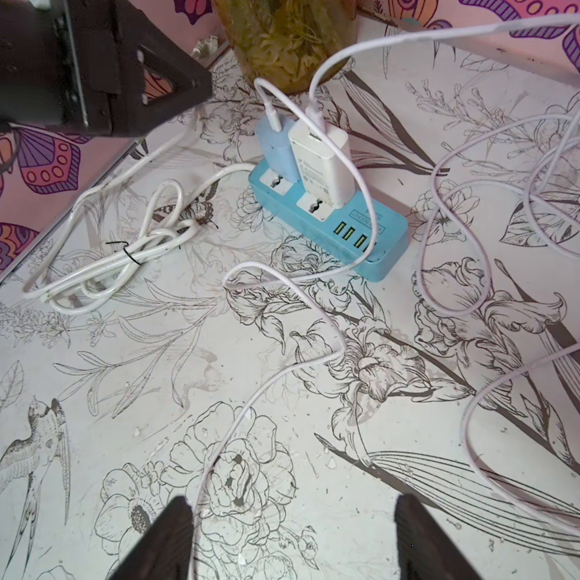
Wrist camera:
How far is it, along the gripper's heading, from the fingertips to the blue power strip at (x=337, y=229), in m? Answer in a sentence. In the pointing direction, the distance still to close between the jaws and the blue power strip at (x=337, y=229) is 0.237m.
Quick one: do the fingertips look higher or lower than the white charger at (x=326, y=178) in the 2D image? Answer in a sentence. In the 2D image, the fingertips appear lower than the white charger at (x=326, y=178).
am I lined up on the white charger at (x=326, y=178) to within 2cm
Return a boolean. false
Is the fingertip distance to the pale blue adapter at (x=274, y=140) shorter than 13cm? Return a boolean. false
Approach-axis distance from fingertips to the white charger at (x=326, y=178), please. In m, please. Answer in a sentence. Looking down the gripper's axis, the fingertips are behind the white charger at (x=326, y=178) by 0.230m.
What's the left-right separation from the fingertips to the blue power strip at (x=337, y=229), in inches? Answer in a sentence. Compared with the fingertips, the blue power strip at (x=337, y=229) sits off to the side by 1.4in right.
